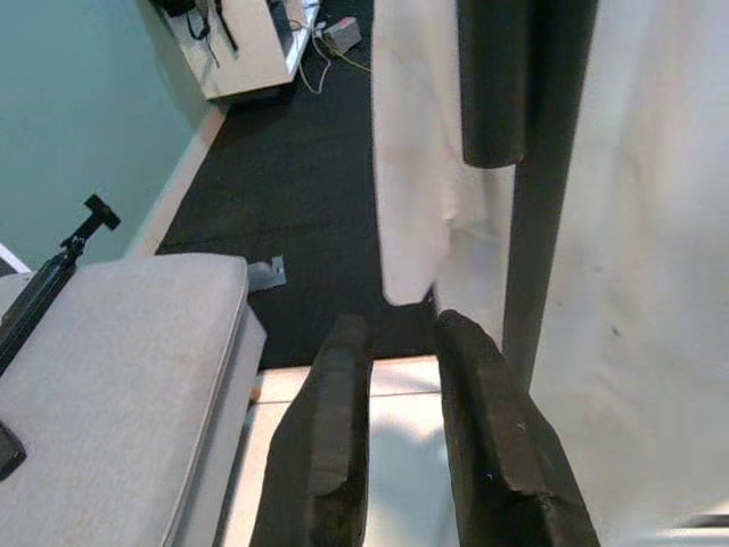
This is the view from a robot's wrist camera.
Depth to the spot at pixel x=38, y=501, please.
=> Roughly 508 millimeters.
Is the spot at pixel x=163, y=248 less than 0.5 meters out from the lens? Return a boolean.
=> False
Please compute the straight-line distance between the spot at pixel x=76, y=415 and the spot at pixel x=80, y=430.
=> Roughly 25 millimeters.
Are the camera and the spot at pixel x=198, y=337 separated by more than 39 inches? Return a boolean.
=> False
